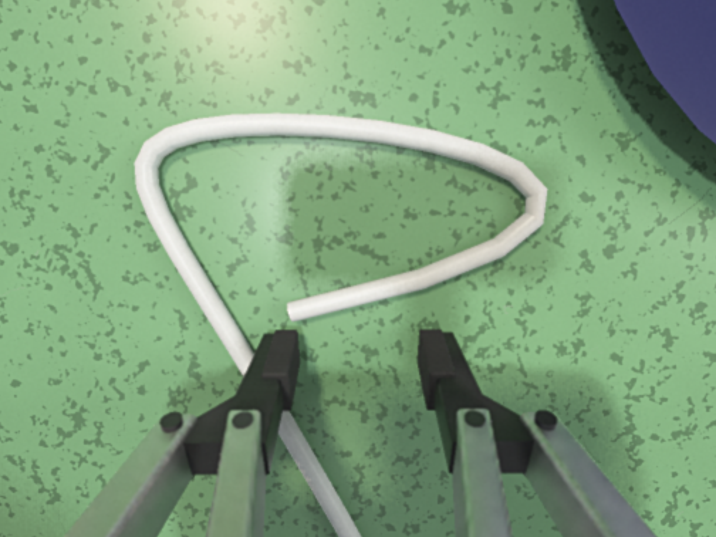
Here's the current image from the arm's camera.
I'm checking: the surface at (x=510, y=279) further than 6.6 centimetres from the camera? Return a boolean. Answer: True
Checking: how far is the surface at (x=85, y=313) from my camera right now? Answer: 12.7 centimetres.
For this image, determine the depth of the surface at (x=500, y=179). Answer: 12.2 centimetres.
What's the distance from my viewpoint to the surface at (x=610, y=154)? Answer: 12.1 centimetres.
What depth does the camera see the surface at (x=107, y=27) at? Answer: 11.6 centimetres.
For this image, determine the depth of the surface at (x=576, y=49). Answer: 11.7 centimetres.
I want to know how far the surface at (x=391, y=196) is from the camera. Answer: 12.2 centimetres.
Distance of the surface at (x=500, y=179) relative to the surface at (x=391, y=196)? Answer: 3.2 centimetres.
